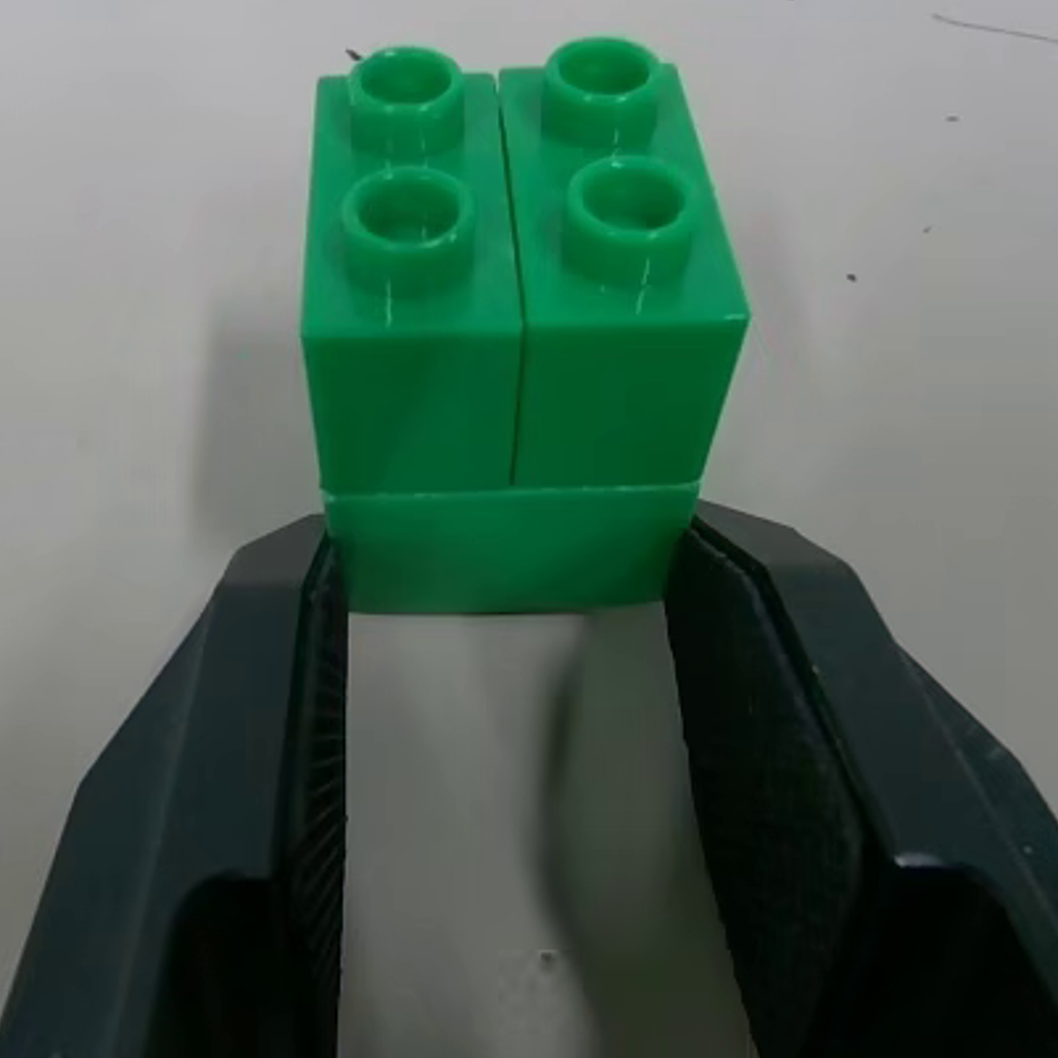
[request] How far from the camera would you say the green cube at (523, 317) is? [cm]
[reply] 8
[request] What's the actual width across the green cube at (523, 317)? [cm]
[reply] 3
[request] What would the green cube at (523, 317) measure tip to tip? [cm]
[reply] 5
